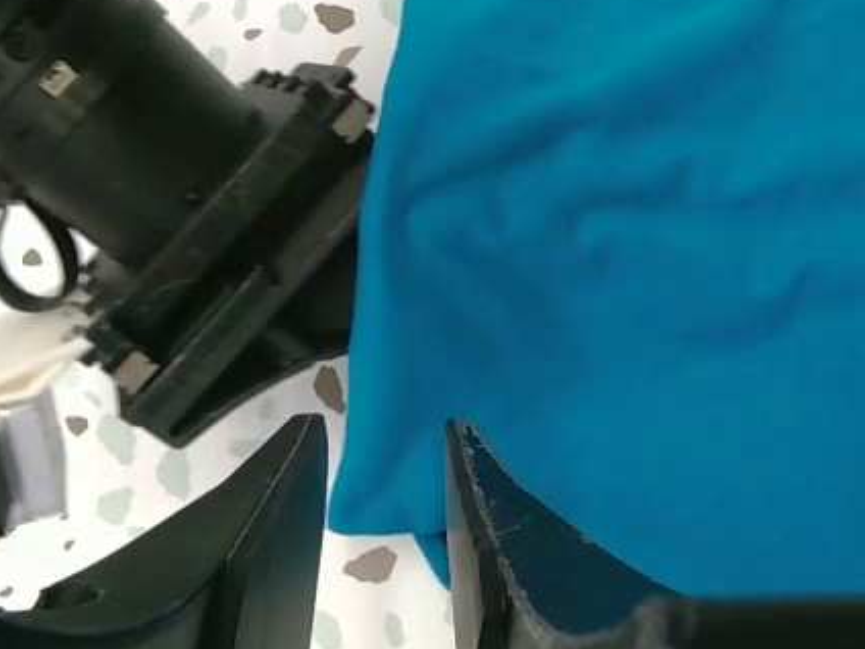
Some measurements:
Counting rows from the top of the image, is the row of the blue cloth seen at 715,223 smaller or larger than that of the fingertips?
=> The row number is smaller for the blue cloth seen at 715,223.
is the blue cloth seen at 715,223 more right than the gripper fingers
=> yes
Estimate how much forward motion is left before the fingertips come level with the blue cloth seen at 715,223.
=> Close to 3.4 inches.
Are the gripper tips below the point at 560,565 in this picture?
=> No.
